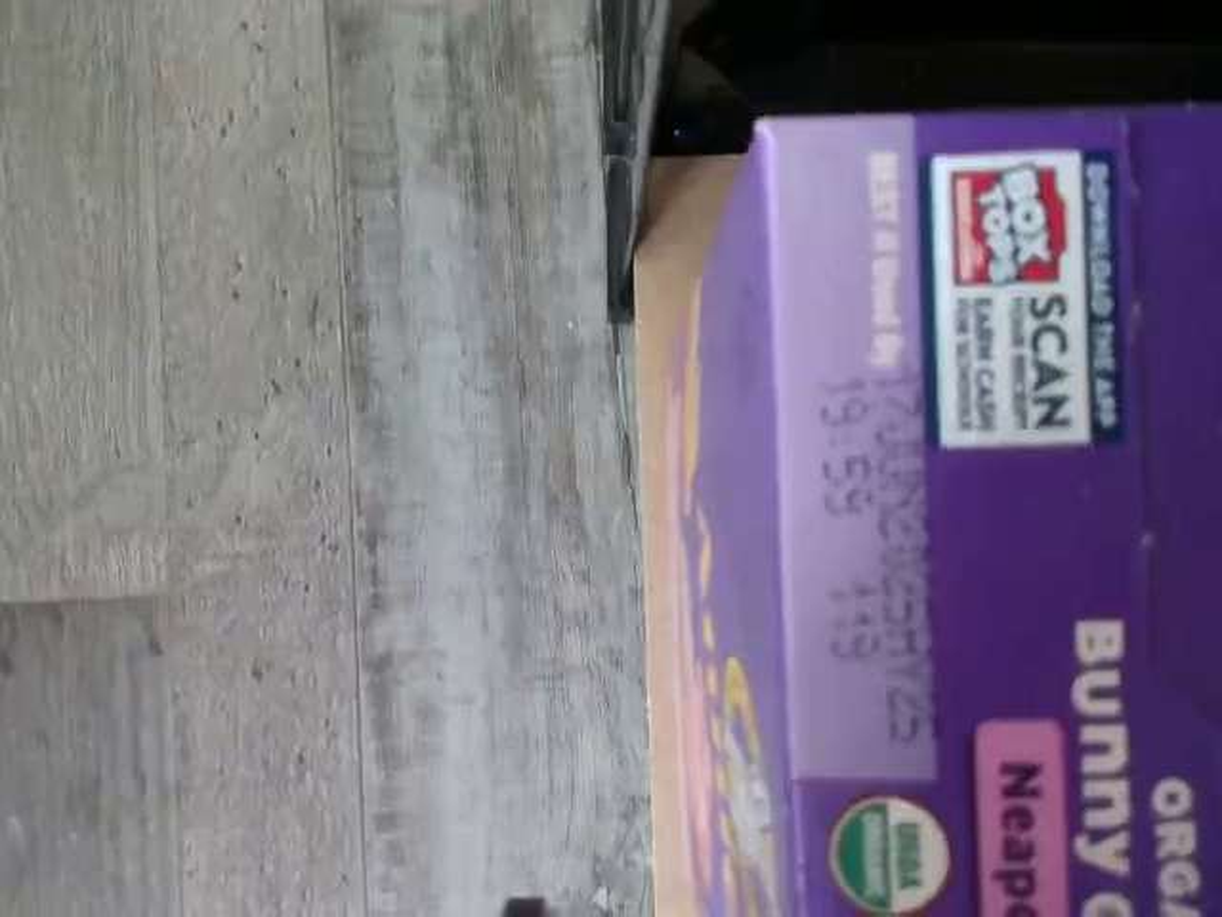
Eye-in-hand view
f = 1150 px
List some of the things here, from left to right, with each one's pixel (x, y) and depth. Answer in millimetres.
1. brown cardboard box: [686, 197], 298 mm
2. purple snack box: [946, 404], 98 mm

